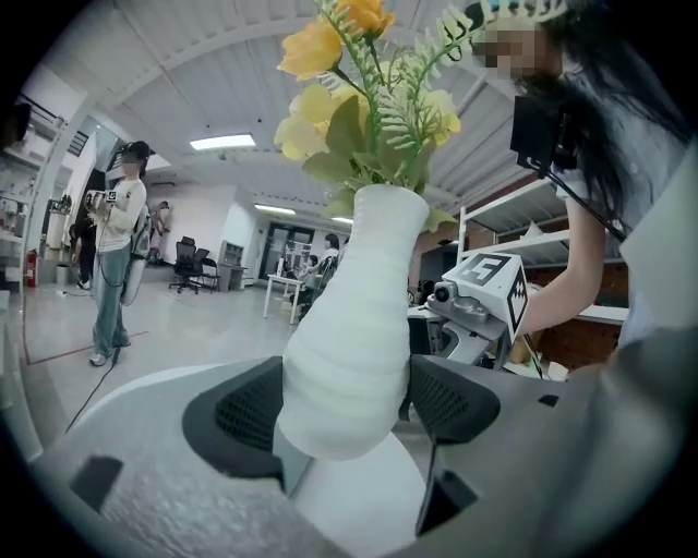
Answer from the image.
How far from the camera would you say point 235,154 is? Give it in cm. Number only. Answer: 231.7
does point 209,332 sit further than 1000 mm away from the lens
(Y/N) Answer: Y.
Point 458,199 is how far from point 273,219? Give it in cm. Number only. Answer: 505.0
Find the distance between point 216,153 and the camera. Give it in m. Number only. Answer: 2.178
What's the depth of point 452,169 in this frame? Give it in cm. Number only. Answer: 206.4
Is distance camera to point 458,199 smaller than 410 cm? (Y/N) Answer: Y.
